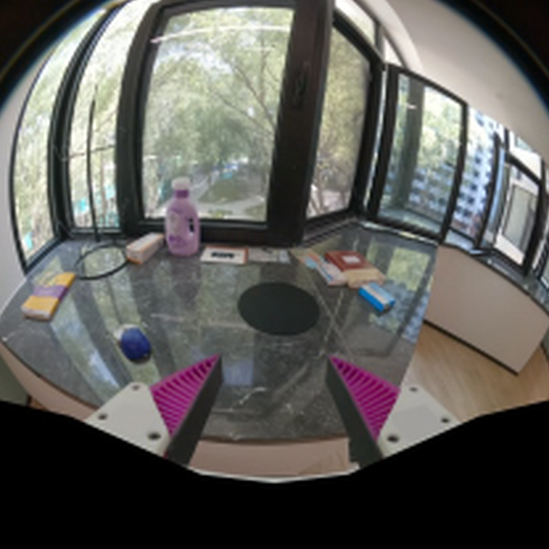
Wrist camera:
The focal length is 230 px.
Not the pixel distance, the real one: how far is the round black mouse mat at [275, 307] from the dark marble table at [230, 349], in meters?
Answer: 0.19
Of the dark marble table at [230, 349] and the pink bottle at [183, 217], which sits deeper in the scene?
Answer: pink bottle
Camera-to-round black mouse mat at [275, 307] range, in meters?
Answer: 0.61
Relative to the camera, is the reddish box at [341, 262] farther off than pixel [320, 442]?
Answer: yes
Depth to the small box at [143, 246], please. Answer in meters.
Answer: 0.72
